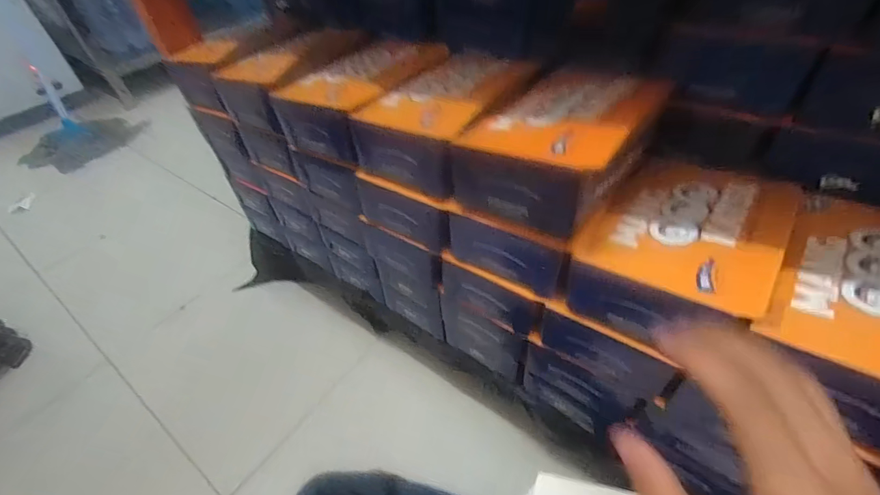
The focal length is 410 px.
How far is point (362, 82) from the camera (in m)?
0.43
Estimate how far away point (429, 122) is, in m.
0.38
